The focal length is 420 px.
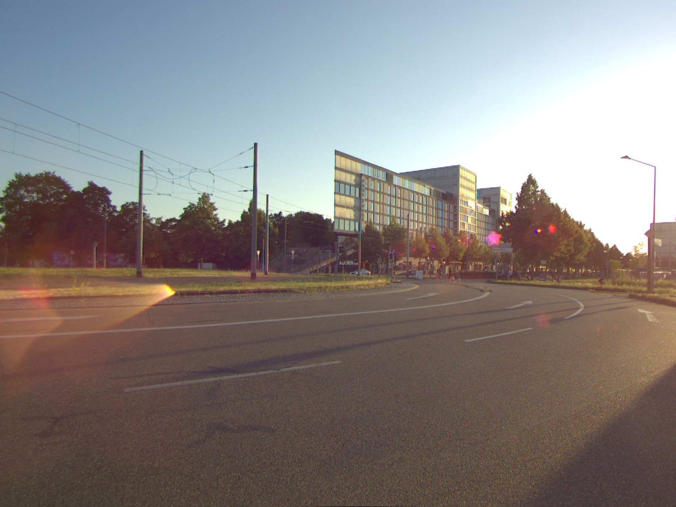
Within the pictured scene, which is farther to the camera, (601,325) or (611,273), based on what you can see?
(611,273)

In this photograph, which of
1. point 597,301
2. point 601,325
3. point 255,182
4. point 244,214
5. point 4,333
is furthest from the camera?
point 244,214

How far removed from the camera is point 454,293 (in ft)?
63.3

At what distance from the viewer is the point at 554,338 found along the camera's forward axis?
8.13 metres

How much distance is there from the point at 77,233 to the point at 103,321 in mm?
77661

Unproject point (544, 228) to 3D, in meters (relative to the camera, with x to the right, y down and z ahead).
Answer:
(29.23, -3.38, 57.48)

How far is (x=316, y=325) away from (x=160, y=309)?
14.8ft

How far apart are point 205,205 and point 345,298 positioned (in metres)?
62.5

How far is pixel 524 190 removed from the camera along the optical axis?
59.8 meters

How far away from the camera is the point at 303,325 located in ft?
29.9

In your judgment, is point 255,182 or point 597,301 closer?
point 597,301

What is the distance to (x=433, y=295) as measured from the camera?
57.5ft

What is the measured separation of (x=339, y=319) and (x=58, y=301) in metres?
8.22

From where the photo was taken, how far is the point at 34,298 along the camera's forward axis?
40.0ft

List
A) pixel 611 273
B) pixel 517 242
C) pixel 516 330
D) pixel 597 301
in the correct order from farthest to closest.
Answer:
pixel 517 242 → pixel 611 273 → pixel 597 301 → pixel 516 330

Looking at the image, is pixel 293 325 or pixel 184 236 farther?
pixel 184 236

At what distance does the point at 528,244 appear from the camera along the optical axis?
195 ft

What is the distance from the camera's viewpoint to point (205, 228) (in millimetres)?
71411

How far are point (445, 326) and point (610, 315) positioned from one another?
21.0ft

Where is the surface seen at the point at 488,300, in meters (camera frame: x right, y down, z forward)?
(5.84, 1.76, 15.86)

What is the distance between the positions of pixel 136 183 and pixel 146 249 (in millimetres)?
45523

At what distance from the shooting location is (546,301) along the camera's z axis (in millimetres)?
16506

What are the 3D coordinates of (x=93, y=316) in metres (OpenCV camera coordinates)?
(-5.49, 1.37, 9.62)
